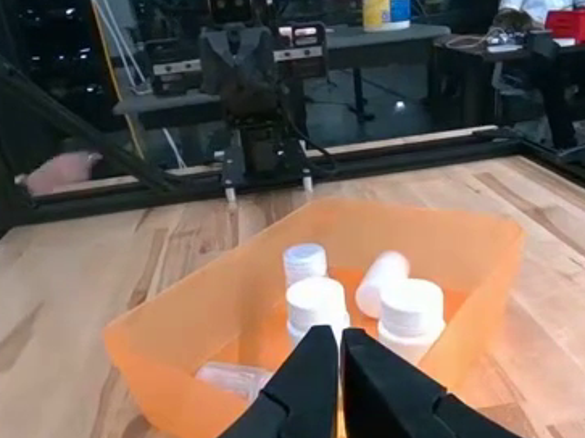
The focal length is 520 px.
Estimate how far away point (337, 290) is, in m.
0.310
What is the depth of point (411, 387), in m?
0.077
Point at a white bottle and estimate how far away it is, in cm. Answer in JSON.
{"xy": [411, 322], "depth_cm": 28.9}
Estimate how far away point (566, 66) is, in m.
2.430
